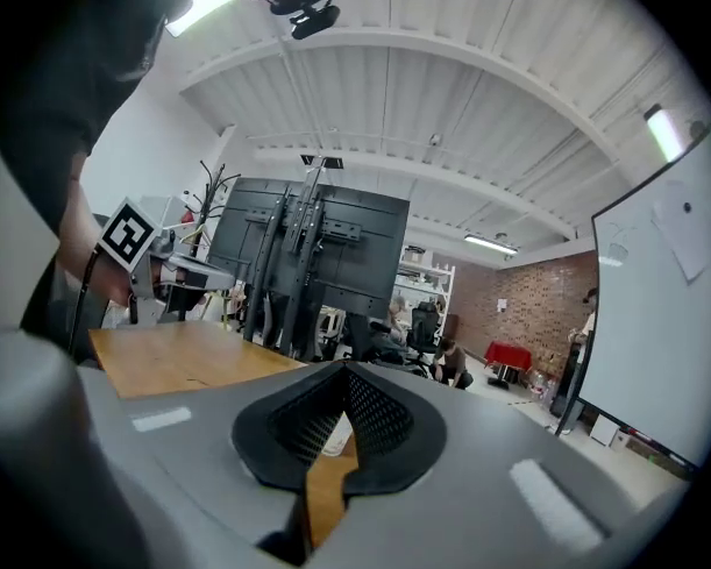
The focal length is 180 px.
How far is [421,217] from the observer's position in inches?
122.85

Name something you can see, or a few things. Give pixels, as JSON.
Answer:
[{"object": "white cup", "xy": [338, 436]}]

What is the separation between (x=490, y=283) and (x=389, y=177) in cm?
345.1

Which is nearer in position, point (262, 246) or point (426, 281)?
point (262, 246)

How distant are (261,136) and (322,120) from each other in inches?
39.64

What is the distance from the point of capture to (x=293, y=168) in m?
2.294

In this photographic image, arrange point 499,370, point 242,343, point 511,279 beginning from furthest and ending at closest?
point 511,279 → point 499,370 → point 242,343

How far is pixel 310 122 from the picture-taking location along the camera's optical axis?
59.64 inches

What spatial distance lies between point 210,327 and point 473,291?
15.719ft

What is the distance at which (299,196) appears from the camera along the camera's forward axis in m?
0.801

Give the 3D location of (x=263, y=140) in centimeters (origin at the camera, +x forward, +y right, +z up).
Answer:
(184.4, -127.5, 202.8)

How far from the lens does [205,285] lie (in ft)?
0.605

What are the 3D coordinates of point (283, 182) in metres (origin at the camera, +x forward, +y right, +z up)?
(0.905, -0.427, 0.611)

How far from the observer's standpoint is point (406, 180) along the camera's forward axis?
2191 millimetres

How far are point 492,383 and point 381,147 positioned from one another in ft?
12.125

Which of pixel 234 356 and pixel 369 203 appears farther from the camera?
pixel 369 203

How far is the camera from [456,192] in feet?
6.908

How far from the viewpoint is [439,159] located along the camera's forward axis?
1.702 metres
